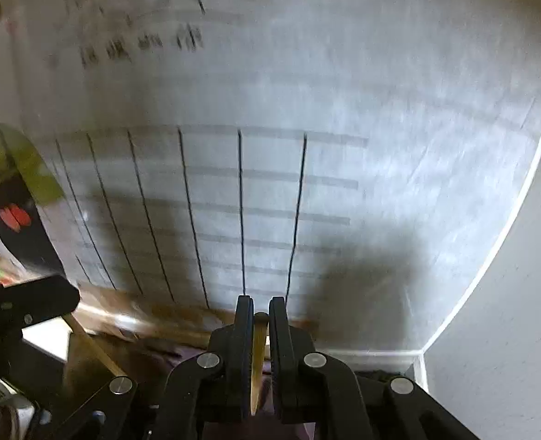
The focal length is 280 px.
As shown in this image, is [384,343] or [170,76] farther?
[384,343]

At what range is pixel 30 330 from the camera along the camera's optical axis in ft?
1.111

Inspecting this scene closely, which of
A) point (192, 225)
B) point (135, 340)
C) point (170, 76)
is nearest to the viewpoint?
point (170, 76)

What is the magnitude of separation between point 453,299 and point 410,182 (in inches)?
6.12

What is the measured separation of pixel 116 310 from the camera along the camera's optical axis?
32.8 centimetres

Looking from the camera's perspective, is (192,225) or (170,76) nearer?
(170,76)

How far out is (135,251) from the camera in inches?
9.94

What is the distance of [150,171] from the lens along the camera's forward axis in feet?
0.646

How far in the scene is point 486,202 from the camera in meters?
0.174

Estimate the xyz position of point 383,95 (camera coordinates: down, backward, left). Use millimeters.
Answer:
(-74, -147, -66)

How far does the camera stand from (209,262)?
0.810ft

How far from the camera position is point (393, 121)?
0.155 meters

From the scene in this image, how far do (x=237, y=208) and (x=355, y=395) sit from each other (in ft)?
0.538

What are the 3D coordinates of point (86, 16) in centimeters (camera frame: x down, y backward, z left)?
(-14.0, -12.5, 12.2)

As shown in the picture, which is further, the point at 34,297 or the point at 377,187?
the point at 377,187

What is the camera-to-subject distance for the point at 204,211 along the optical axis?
0.214 metres

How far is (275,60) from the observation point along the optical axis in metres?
0.143

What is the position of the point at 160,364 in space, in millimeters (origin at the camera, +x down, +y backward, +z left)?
(192, -324, 146)

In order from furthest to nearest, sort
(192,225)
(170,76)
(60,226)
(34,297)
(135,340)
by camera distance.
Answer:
(135,340) → (60,226) → (192,225) → (170,76) → (34,297)

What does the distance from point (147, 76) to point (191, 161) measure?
6.7 cm

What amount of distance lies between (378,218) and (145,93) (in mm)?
184

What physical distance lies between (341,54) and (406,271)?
181 mm

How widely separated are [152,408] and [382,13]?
7.82 inches
